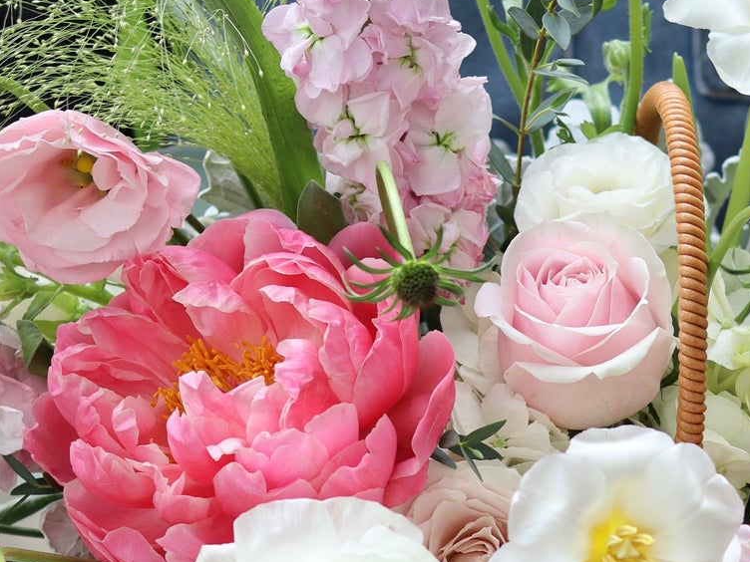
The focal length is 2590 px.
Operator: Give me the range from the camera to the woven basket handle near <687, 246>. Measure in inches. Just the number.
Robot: 31.6
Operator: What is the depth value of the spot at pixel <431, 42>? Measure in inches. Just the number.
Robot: 32.6
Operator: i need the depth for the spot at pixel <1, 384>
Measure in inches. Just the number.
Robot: 33.3
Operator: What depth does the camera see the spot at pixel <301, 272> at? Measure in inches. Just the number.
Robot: 32.0
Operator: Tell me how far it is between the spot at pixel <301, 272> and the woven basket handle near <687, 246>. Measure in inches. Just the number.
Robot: 4.8
